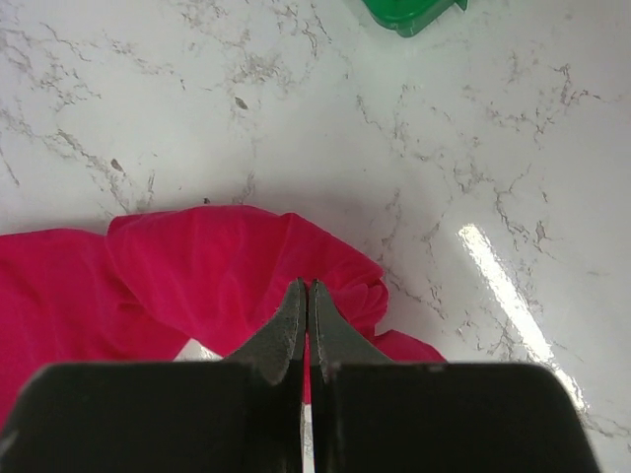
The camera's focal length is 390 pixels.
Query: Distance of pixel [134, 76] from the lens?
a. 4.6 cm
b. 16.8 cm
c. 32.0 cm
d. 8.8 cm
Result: c
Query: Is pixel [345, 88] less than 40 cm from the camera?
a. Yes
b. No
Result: a
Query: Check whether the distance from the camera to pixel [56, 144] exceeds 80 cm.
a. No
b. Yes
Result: a
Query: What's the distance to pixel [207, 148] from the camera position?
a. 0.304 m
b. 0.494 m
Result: a
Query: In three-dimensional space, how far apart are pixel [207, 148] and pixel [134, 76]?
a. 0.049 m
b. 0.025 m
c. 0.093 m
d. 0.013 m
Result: c
